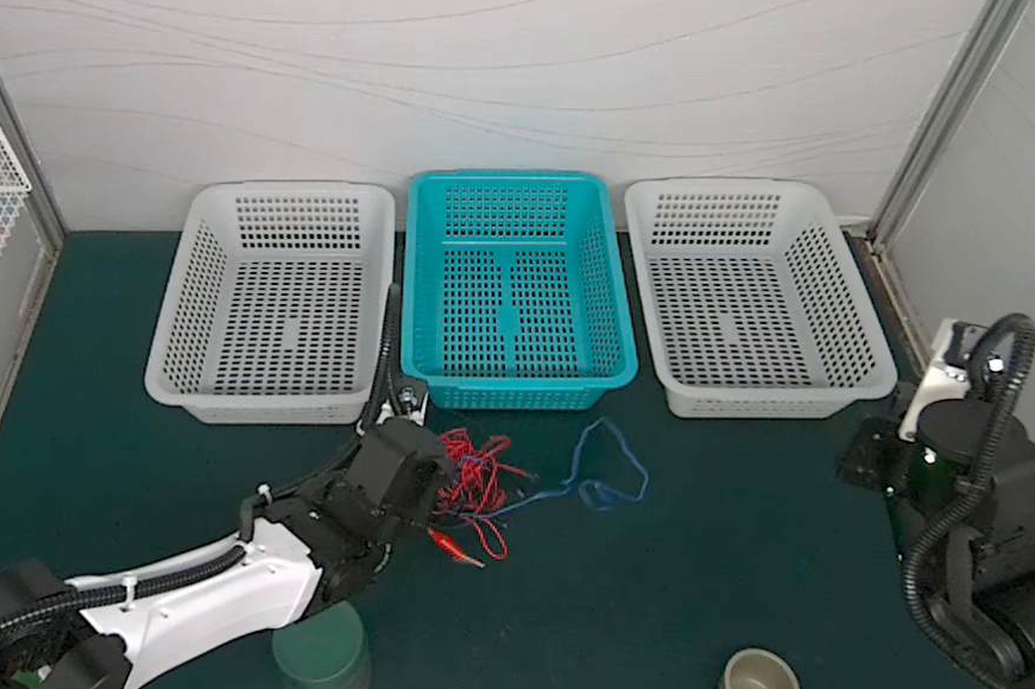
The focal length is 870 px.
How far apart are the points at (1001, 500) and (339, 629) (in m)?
0.524
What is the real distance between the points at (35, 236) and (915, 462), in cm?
114.2
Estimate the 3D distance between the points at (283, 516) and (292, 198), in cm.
61.7
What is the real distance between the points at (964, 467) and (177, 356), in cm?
80.1
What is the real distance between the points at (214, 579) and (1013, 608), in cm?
46.4
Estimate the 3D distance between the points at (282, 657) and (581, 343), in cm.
54.6
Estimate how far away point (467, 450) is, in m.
0.910
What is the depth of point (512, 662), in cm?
87.0
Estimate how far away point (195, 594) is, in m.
0.520
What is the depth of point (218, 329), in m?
1.121
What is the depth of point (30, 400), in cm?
107.0
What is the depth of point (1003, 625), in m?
0.488
